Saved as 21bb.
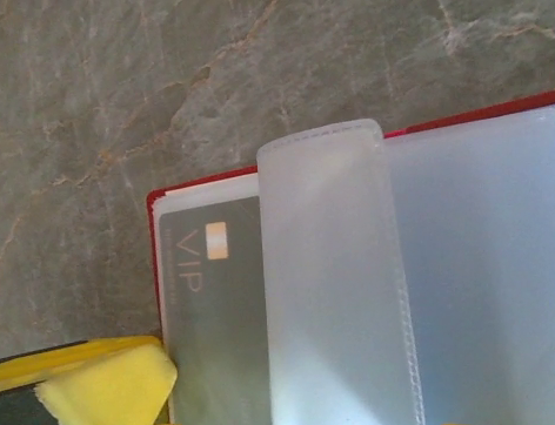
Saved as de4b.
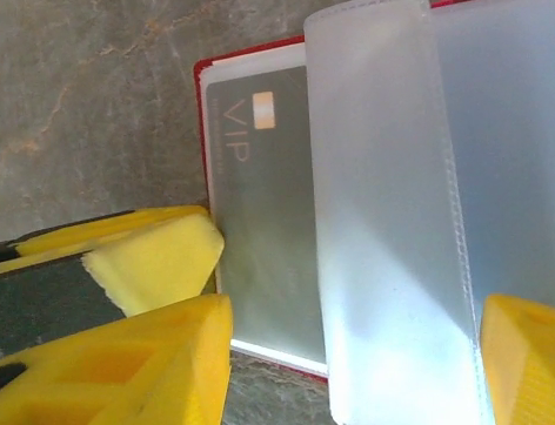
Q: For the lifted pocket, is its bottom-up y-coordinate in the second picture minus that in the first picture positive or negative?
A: Positive
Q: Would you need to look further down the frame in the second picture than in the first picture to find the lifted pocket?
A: No
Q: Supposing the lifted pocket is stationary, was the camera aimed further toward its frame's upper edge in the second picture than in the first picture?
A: No
